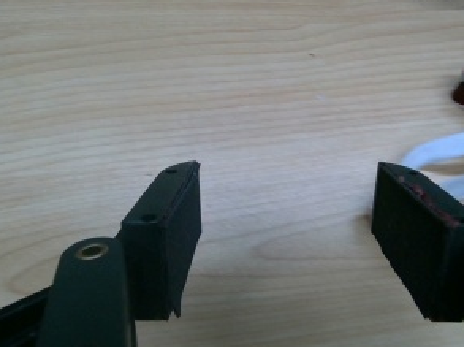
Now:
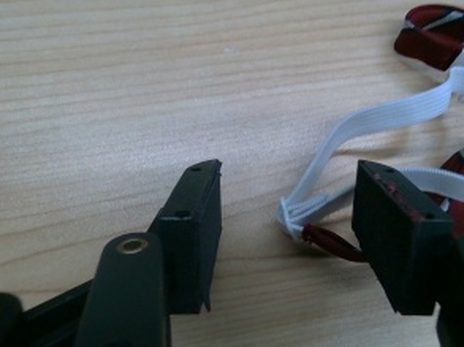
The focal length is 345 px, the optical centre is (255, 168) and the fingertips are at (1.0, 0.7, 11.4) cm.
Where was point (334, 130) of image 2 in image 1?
[407, 158]
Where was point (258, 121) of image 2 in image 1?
[349, 151]
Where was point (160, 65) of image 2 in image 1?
[269, 107]
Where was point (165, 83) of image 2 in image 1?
[273, 120]
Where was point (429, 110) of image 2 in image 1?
out of view
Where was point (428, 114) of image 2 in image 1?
out of view
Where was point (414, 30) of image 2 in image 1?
out of view
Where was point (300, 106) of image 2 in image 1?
[381, 141]
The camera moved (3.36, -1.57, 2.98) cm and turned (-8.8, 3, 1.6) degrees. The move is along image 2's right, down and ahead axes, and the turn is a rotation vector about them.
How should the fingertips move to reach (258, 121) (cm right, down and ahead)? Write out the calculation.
Same point in image 1: (349, 151)
Lens distortion: small
With the camera's turn undone = (349, 151) rotated by (8.8, -3, -1.6) degrees = (330, 95)
Disparity in x = 330 - 258 = 72 px
Pixels from centre = 330 - 255 = 75 px
Depth = (focal length * move right - pixels from centre * move ahead) / disparity = (345 * 3.36 - 75 * 2.98) / 72 = (1159.2 - 223.5) / 72 = 935.7 / 72 = 13.0 cm
Right of the camera = (x - centre x) * depth / focal length = (258 - 255) * 13.0 / 345 = 0.1 cm
Down from the camera = (y - centre y) * depth / focal length = (121 - 168) * 13.0 / 345 = -1.8 cm
Offset = (right, down, depth) - fingertips = (0.1, -1.8, 13.0) - (1.0, 0.7, 11.4) = (-0.9, -2.5, 1.6) cm
Would the fingertips close on that exact spot? no
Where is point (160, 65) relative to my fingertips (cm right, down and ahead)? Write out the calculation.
Same point in image 1: (269, 107)
Lens distortion: small
With the camera's turn undone = (269, 107) rotated by (8.8, -3, -1.6) degrees = (249, 50)
Disparity in x = 249 - 160 = 89 px
Pixels from centre = 249 - 255 = -6 px
Depth = (focal length * move right - pixels from centre * move ahead) / disparity = (345 * 3.36 - (-6) * 2.98) / 89 = (1159.2 - (-17.88)) / 89 = 1177.08 / 89 = 13.2 cm
Right of the camera = (x - centre x) * depth / focal length = (160 - 255) * 13.2 / 345 = -3.6 cm
Down from the camera = (y - centre y) * depth / focal length = (65 - 168) * 13.2 / 345 = -3.9 cm
Offset = (right, down, depth) - fingertips = (-3.6, -3.9, 13.2) - (1.0, 0.7, 11.4) = (-4.6, -4.6, 1.8) cm
Would the fingertips close on that exact spot? no
